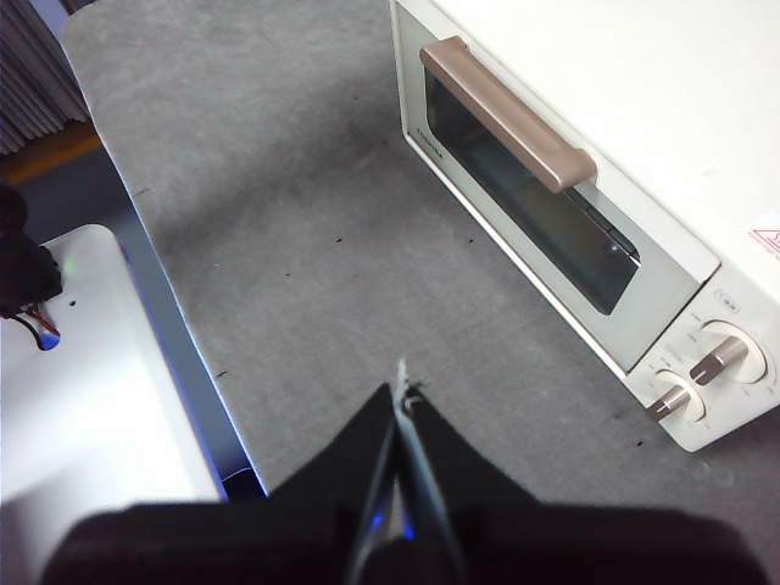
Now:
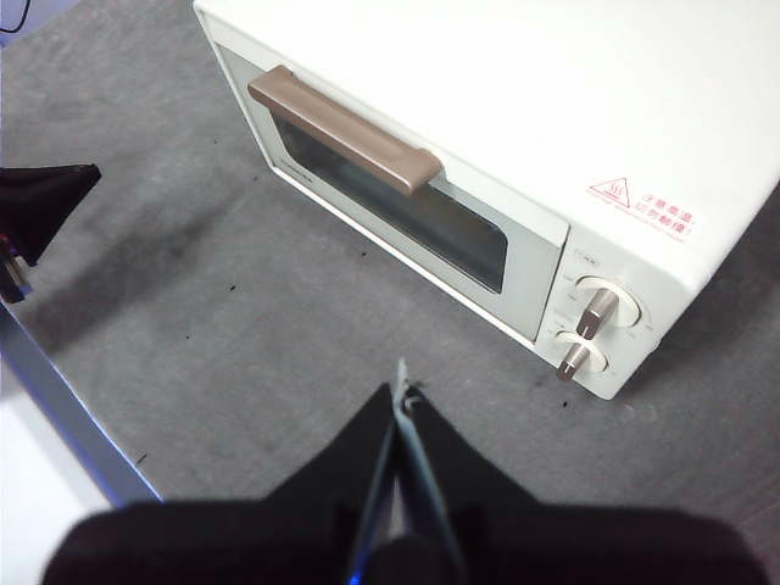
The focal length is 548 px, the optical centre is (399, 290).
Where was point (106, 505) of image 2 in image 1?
[180, 406]
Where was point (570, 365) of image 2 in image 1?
[667, 405]
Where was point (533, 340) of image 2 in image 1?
[626, 371]
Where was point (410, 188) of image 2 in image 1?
[559, 185]
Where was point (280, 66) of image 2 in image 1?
[456, 37]
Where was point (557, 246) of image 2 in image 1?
[697, 282]
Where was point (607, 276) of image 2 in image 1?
[743, 325]
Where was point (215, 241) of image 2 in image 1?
[333, 192]
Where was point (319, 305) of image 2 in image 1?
[417, 278]
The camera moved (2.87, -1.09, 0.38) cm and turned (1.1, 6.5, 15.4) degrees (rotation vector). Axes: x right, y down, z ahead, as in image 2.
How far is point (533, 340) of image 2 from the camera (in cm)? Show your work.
Same point in image 1: (626, 371)
Lens distortion: small
Without the rotation = (626, 371) rotated by (-1.1, -6.5, -15.4) degrees = (571, 325)
Shift in x = 571 - 533 = 38 px
Pixels from centre = 571 - 399 = 172 px
Depth = (focal length · move right - pixels from centre · move ahead) / shift = (548 · 2.87 - 172 · 0.38) / 38 = (1572.76 - 65.36) / 38 = 1507.4 / 38 = 39.7 cm
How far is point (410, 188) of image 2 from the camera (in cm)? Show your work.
Same point in image 1: (559, 185)
Lens distortion: small
Without the rotation = (559, 185) rotated by (-1.1, -6.5, -15.4) degrees = (463, 169)
Shift in x = 463 - 410 = 53 px
Pixels from centre = 463 - 399 = 64 px
Depth = (focal length · move right - pixels from centre · move ahead) / shift = (548 · 2.87 - 64 · 0.38) / 53 = (1572.76 - 24.32) / 53 = 1548.44 / 53 = 29.2 cm
